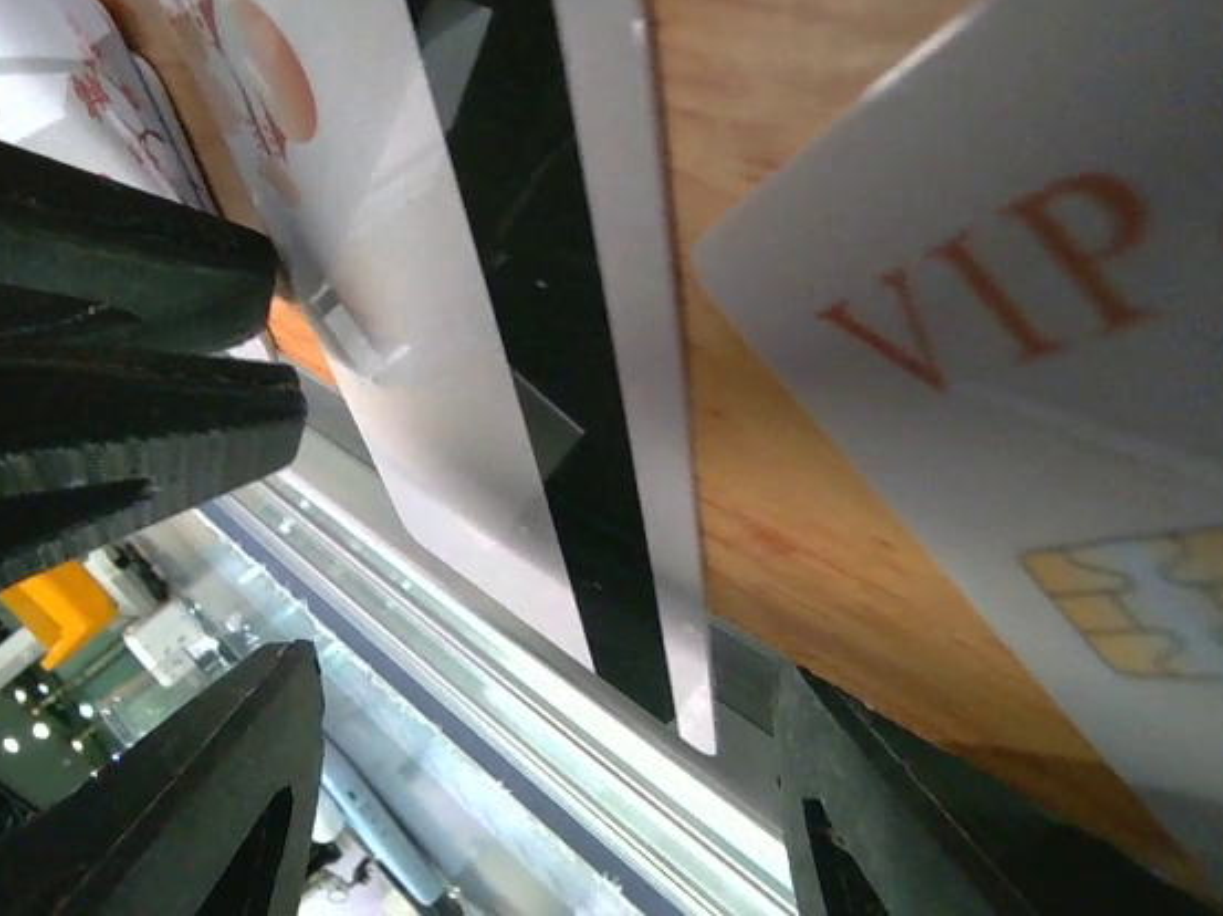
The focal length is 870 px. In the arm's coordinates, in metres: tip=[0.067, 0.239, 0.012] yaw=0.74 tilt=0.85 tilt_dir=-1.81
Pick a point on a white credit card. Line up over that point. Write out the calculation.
White credit card: at (998, 279)
Where the gripper would land: (595, 636)
Offset right in the image ≈ 0.020 m
Offset up in the image ≈ 0.069 m
Image right, in the arm's axes = (cos(yaw), sin(yaw)) = (cos(0.74), sin(0.74)) = (0.738, 0.674)
Image up, in the arm's axes = (-sin(yaw), cos(yaw)) = (-0.674, 0.738)
Move = offset right × image right + offset up × image up = 0.020 × (0.738, 0.674) + 0.069 × (-0.674, 0.738) = (-0.032, 0.064) m
New position = tip + move = (0.067, 0.239) + (-0.032, 0.064) = (0.035, 0.303) m
Distance to move = √((-0.032)² + 0.064²) = 0.072 m
Lined up before moving (within 0.02 m)? 0.072 ≥ 0.02, so no
